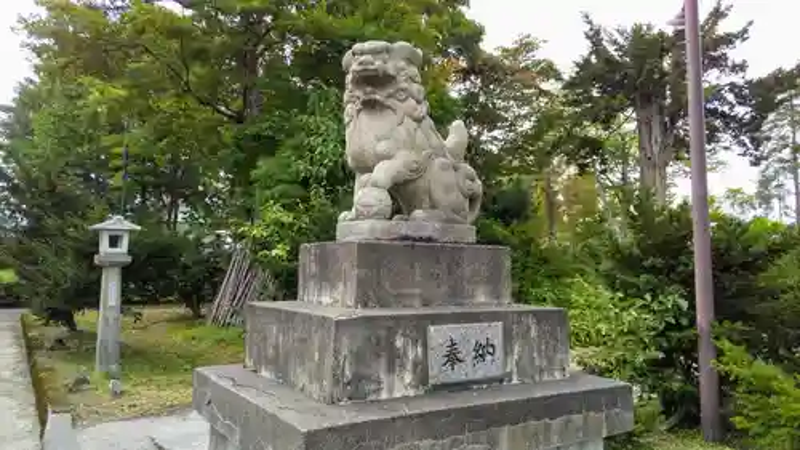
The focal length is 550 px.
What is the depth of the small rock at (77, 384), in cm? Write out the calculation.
Opposite edges: (66, 387), (89, 379)
Actual size ≈ 28.2 cm
Size in the image = √((89 - 66)² + (387 - 379)²) = 24 px
Depth = focal length · actual size / size in the image = 550 · 28.2 / 24 = 646.2 cm
